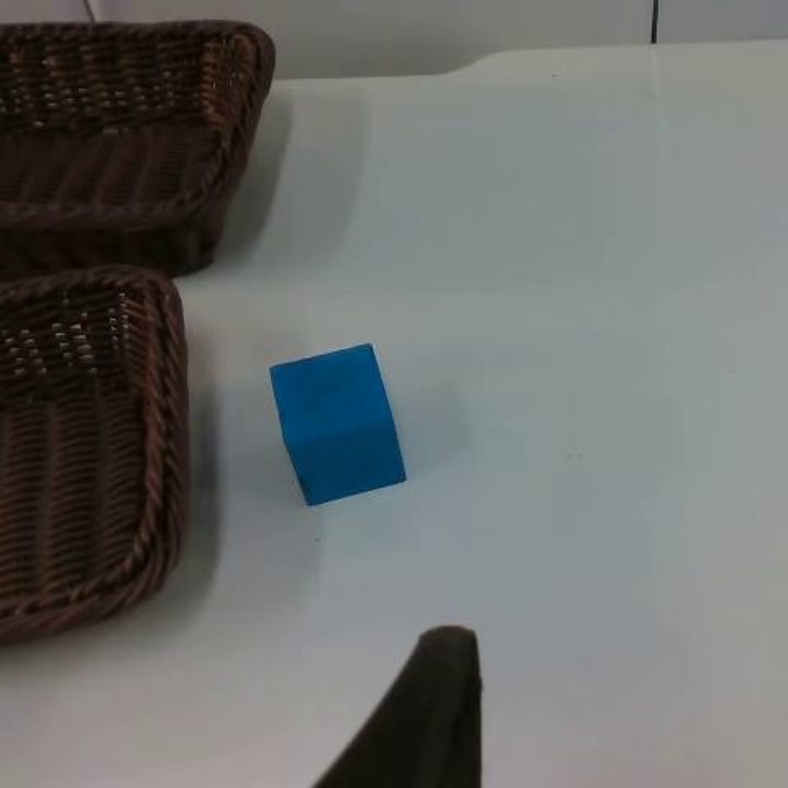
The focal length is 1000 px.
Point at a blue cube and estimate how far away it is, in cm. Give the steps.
Location: (339, 422)
Edges: (319, 355), (355, 495)
Size in the image = sqrt((355 - 319)^2 + (495 - 355)^2) = 145 px
Actual size: about 6.8 cm
Depth = focal length * actual size / size in the image = 1000 * 6.8 / 145 = 46.9 cm
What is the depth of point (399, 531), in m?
0.463
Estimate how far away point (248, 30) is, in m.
0.618
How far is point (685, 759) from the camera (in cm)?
38.9
